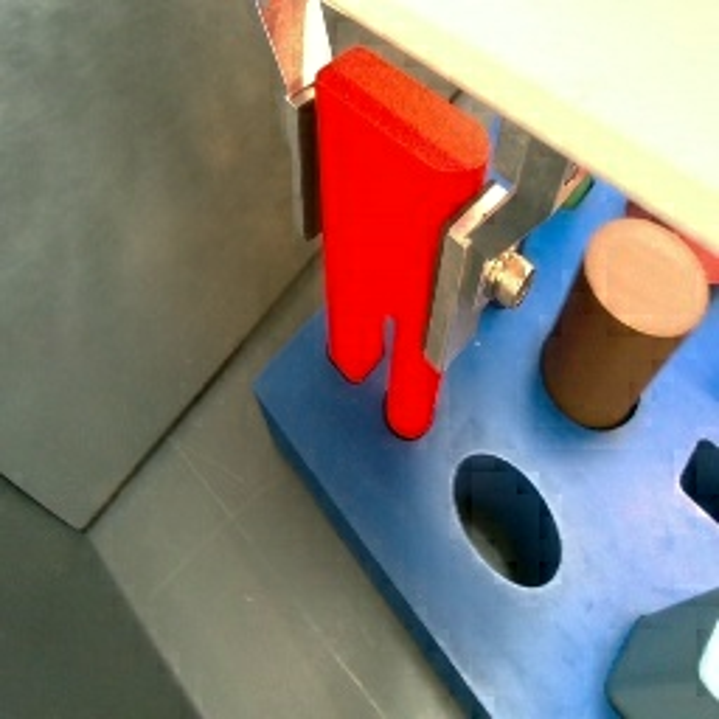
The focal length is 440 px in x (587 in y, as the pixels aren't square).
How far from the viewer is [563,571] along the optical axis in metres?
0.162

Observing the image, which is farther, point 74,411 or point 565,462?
point 74,411

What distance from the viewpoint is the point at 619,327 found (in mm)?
146

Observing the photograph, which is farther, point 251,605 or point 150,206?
point 150,206

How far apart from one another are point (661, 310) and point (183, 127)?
0.766 feet

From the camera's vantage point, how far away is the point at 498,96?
0.245ft

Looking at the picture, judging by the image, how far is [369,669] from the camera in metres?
0.197

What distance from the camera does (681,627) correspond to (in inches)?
4.88

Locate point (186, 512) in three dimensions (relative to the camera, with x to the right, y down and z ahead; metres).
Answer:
(-0.087, 0.059, 0.231)

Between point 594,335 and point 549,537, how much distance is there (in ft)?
0.210

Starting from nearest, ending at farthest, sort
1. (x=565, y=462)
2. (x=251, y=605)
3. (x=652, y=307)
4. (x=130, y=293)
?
(x=652, y=307), (x=565, y=462), (x=251, y=605), (x=130, y=293)

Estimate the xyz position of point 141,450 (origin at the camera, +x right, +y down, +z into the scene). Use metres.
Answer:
(-0.114, 0.036, 0.238)

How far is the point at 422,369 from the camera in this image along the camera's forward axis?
155 millimetres

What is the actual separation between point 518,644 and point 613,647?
0.107ft

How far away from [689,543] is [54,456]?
280mm

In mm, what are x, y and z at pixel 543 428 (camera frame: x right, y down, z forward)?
(81, 21, 185)

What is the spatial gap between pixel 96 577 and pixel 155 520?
0.105 feet

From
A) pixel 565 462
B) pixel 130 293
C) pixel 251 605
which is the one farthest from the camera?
pixel 130 293

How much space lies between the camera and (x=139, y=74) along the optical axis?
0.228 meters

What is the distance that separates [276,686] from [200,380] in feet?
0.420

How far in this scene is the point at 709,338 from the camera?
7.76 inches

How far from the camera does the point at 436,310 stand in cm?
12.6
